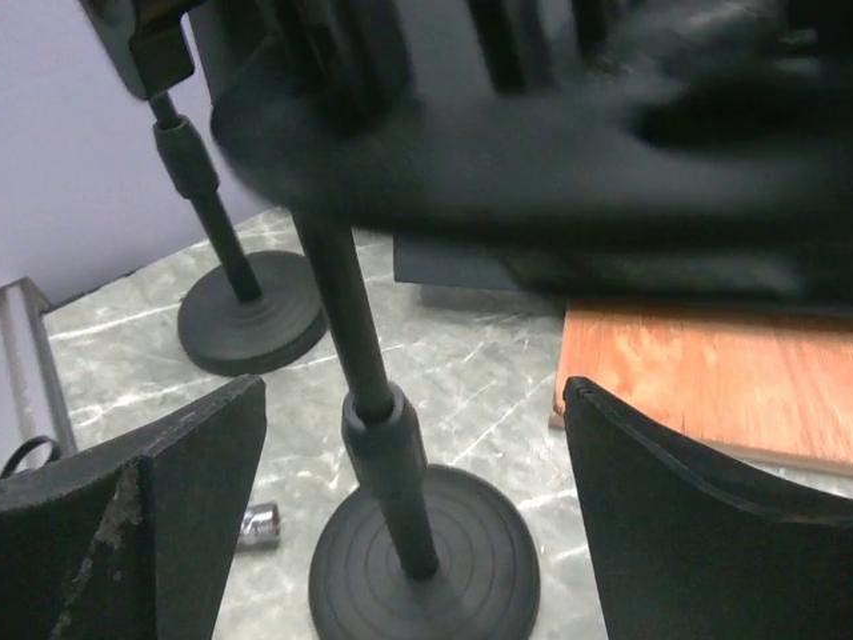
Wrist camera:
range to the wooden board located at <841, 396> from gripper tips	27.7 centimeters
